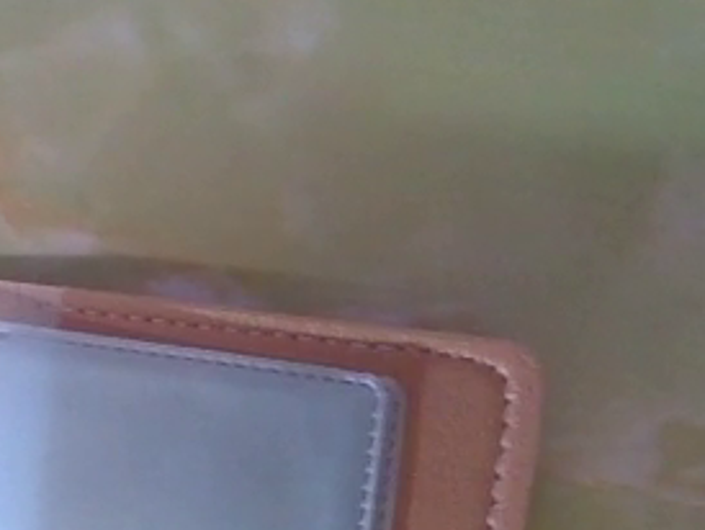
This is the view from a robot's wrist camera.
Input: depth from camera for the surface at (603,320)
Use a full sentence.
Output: Measured from the camera, the surface at (603,320) is 11.9 cm away.
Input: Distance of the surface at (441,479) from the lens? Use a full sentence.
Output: From the viewpoint of this photo, the surface at (441,479) is 12.2 cm away.
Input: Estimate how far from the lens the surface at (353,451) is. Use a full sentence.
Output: From the viewpoint of this photo, the surface at (353,451) is 12.3 cm away.
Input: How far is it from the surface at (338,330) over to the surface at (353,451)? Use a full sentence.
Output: The actual distance between the surface at (338,330) and the surface at (353,451) is close to 1.5 cm.
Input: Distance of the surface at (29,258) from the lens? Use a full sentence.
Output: The surface at (29,258) appears at a camera distance of 13.1 cm.
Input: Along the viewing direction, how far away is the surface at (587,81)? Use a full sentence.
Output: The image puts the surface at (587,81) at a depth of 12.0 cm.
